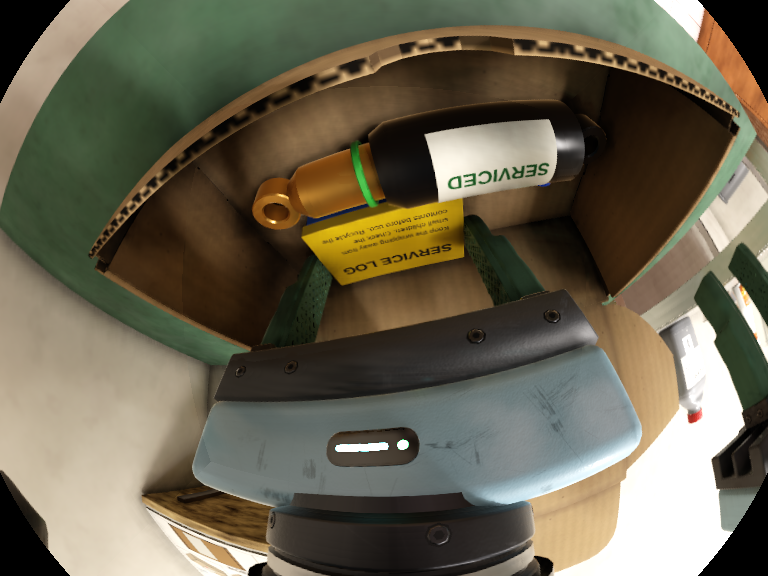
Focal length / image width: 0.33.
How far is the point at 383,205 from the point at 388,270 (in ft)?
0.17

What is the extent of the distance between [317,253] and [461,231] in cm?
8.2

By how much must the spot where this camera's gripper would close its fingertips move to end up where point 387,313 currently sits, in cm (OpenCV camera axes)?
(-0.3, 4.0, 1.5)

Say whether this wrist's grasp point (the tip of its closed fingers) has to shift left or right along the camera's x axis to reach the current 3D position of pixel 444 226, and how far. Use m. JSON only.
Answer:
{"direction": "right", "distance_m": 0.027}

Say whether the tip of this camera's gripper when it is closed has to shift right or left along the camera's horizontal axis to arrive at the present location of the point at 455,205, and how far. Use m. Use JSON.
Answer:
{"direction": "right", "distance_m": 0.030}

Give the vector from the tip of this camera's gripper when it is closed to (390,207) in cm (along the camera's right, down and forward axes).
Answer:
(-0.2, -1.6, -3.0)

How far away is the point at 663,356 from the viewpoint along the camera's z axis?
0.10 meters

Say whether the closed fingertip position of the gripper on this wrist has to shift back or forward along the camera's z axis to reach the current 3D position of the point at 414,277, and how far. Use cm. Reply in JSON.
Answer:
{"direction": "forward", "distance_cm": 1.9}

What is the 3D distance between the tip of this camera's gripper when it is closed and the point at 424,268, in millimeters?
31

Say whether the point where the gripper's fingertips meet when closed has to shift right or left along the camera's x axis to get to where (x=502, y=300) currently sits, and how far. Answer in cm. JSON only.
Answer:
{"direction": "right", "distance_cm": 4.0}

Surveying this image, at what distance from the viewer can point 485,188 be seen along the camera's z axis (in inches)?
3.52

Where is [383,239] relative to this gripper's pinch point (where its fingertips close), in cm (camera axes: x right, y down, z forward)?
(-0.5, -0.3, -1.3)

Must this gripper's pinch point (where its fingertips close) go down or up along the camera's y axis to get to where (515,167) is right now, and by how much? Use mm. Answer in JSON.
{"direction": "up", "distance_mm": 21}

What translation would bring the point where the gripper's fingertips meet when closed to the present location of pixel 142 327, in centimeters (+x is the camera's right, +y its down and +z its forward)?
(-38.0, 8.5, 11.9)

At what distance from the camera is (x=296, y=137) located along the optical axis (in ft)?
0.32

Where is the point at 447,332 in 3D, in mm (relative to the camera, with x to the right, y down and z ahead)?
(16, 11, 62)

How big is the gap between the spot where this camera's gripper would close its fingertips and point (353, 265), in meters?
0.03

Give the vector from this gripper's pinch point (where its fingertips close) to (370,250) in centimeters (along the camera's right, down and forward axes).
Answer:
(-1.3, 0.2, -0.5)

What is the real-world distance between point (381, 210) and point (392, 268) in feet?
0.17

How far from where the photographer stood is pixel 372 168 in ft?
0.29
